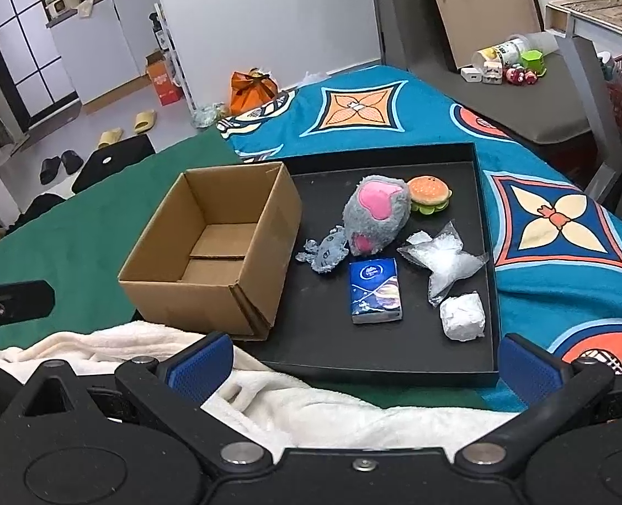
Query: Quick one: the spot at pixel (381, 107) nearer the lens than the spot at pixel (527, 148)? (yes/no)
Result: No
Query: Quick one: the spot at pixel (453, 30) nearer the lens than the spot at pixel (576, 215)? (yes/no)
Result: No
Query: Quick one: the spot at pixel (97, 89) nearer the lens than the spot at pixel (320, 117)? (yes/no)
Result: No
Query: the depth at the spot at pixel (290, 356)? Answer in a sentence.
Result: The spot at pixel (290, 356) is at a depth of 17.0 in.
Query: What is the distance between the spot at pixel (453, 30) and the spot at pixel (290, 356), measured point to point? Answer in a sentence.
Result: In the real scene, the spot at pixel (453, 30) and the spot at pixel (290, 356) are separated by 32.4 in, point to point.
